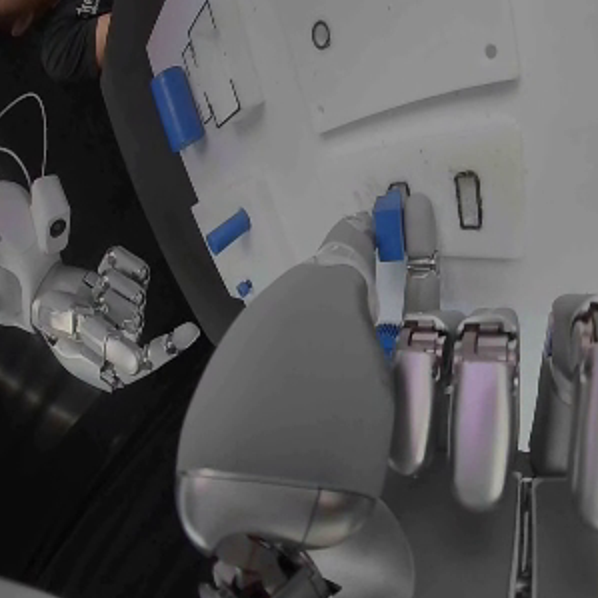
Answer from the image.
Prompt: quick q: the surface at (385,131) under 3.2 inches from the cam? Return a boolean.
Response: false

Prompt: quick q: the surface at (495,123) under 7.6 inches from the cam? Return a boolean.
Response: true

Prompt: quick q: the surface at (437,91) under 2 inches from the cam? Return a boolean.
Response: false

Prompt: quick q: the surface at (265,191) under 10 inches from the cam? Return a boolean.
Response: true

Prompt: quick q: the surface at (223,235) under 5 inches from the cam? Return a boolean.
Response: false

Prompt: quick q: the surface at (445,141) under 6.8 inches from the cam? Return a boolean.
Response: true

